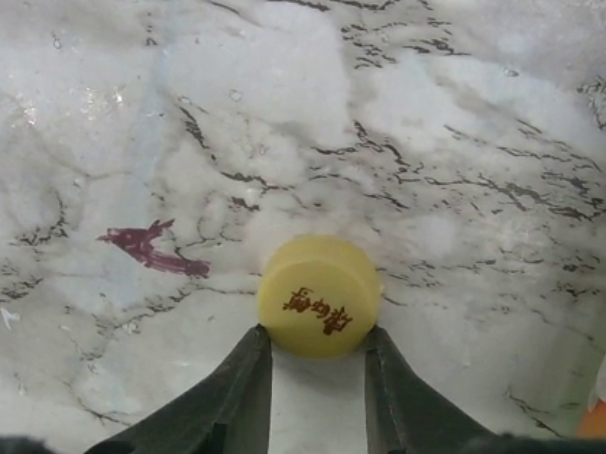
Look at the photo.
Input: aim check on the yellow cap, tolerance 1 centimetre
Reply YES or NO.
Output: NO
